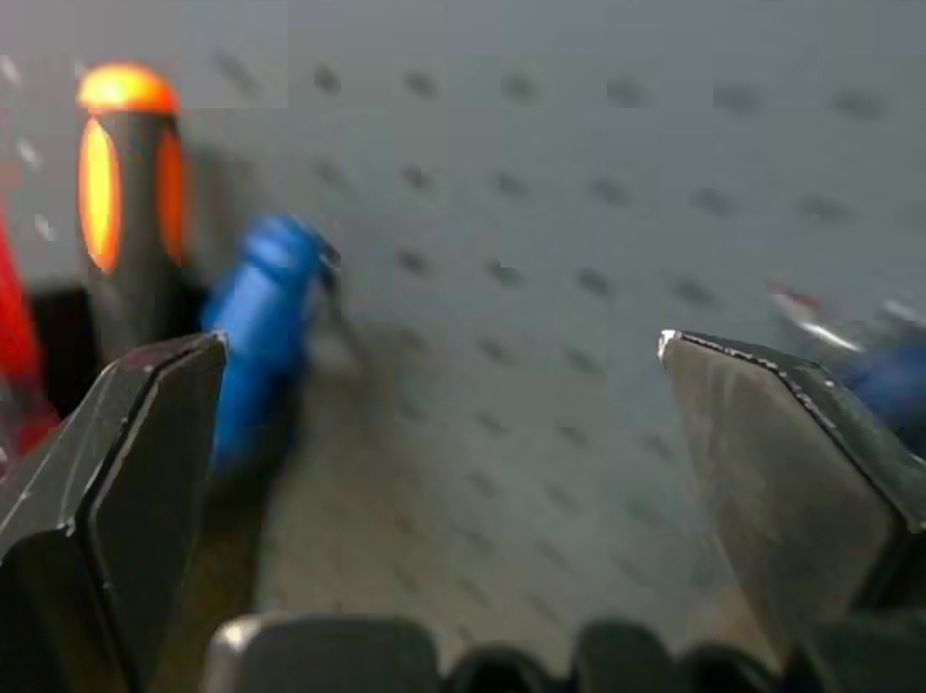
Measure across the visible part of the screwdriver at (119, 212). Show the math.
Real span ~ 2.6 cm
Edges: (80, 214), (185, 209)
Apparent span = sqrt((185 - 80)**2 + (214 - 209)**2) = 105 px
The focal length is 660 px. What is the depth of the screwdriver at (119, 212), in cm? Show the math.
Distance from the camera = focal length * real span / apparent span = 660 * 2.6 / 105 = 16.3 cm
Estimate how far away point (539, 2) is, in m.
0.164
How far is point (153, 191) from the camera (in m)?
0.168
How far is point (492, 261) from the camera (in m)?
0.194
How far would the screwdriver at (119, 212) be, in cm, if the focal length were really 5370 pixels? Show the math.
Distance from the camera = focal length * real span / apparent span = 5370 * 2.6 / 105 = 133.0 cm
